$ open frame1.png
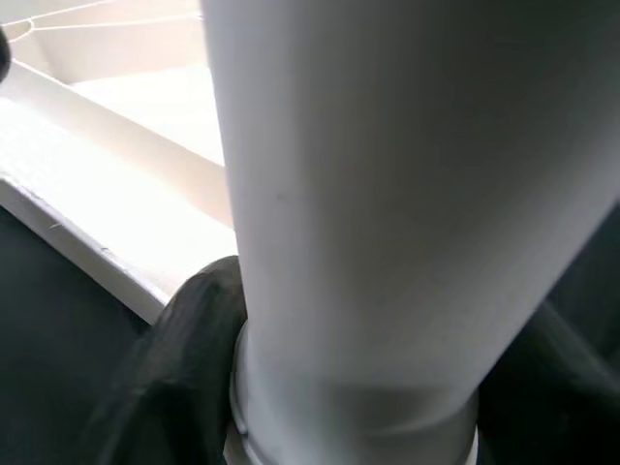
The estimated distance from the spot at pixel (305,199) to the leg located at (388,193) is 11 mm.
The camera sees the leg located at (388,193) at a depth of 48 mm.
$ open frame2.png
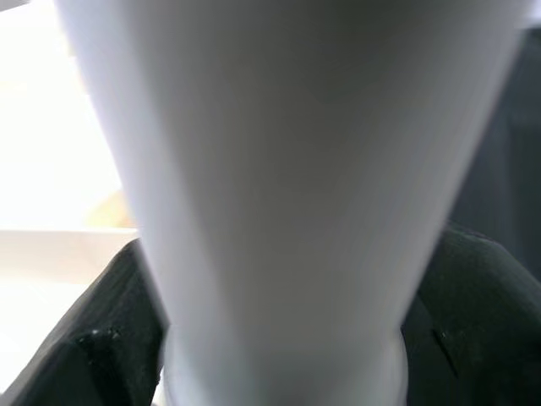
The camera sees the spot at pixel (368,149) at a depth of 49 mm.
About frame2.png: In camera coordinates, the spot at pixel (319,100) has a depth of 46 mm.
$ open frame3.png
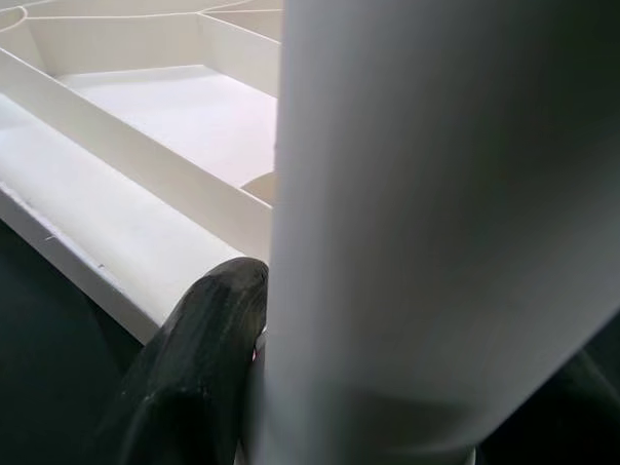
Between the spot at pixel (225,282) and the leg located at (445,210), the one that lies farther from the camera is the spot at pixel (225,282).
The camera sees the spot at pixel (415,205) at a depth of 50 mm.
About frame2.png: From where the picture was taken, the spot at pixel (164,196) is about 61 mm away.
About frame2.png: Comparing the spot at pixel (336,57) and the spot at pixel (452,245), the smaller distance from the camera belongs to the spot at pixel (336,57).
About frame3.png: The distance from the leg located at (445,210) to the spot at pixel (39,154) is 198 mm.
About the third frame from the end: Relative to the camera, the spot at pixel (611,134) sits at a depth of 45 mm.
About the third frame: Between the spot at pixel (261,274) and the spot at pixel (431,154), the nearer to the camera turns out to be the spot at pixel (431,154).
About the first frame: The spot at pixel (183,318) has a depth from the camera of 62 mm.
